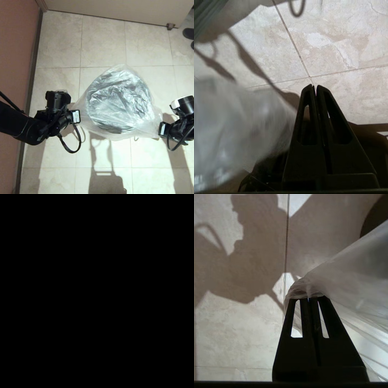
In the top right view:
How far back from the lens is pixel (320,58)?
13.7 in.
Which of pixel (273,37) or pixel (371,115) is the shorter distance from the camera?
Pixel (273,37).
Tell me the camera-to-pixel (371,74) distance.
13.9 in.
